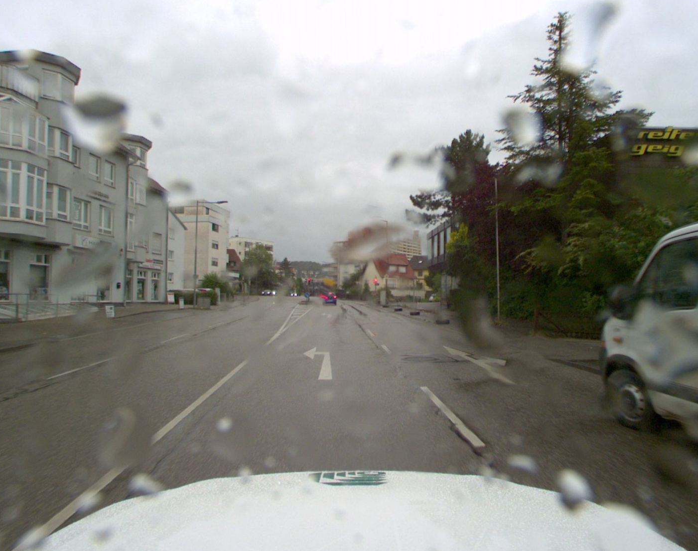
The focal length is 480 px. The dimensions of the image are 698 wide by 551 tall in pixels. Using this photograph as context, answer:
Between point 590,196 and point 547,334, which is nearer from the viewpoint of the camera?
point 547,334

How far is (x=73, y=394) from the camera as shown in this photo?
7146 millimetres

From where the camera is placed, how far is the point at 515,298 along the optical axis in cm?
2379

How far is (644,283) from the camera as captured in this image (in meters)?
4.93

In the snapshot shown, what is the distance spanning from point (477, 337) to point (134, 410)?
11247 millimetres

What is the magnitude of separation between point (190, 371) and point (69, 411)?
3179 mm

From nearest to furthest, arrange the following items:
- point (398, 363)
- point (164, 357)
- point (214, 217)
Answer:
point (398, 363)
point (164, 357)
point (214, 217)

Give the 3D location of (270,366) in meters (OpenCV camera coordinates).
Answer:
(-1.57, 1.81, 9.57)

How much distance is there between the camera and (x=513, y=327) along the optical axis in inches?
743

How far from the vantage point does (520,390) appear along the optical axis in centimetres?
708

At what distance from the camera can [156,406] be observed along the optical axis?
6.31 m

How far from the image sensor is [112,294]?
29.3 m

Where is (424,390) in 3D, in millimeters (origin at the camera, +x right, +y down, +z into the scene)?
(1137, 1750, 7370)

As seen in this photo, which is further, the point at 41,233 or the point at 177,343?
the point at 41,233

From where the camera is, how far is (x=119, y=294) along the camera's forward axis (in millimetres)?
30051

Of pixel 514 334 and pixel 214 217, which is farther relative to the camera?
pixel 214 217

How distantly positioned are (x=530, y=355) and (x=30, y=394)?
31.6ft

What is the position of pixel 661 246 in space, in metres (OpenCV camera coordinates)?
(3.01, -0.27, 4.73)

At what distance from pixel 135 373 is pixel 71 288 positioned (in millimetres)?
20702

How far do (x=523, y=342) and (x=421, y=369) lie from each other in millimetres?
5214

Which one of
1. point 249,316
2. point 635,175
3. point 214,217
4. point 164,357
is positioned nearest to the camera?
point 164,357

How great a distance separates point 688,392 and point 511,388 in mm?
3069

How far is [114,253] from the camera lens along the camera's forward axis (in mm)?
29489
